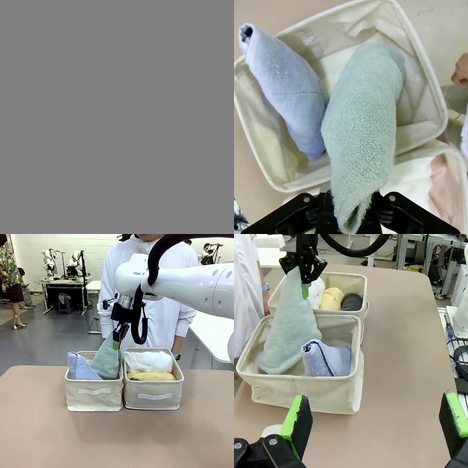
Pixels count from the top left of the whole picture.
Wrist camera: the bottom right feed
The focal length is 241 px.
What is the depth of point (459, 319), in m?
1.056
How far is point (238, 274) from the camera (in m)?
0.671
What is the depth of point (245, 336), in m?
0.768
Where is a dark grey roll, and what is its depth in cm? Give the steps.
Location: (352, 302)
Edge pixels: (341, 302), (362, 302)
Apparent size = 362 - 341 = 21 px
True size: about 6.9 cm
Depth = focal length * true size / apparent size = 241 * 6.9 / 21 = 79.2 cm
